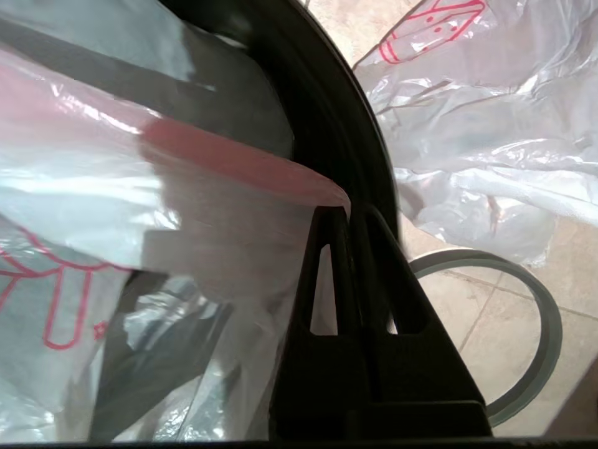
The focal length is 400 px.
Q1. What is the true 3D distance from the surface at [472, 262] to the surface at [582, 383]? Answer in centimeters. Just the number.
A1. 24.2

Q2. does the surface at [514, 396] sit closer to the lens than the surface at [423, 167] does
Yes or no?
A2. no

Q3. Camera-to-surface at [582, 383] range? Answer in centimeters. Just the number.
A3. 48.8

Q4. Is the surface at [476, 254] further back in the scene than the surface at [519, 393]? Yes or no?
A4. no

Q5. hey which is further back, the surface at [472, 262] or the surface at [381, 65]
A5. surface at [472, 262]

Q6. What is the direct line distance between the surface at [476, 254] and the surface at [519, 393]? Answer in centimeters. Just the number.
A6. 20.9

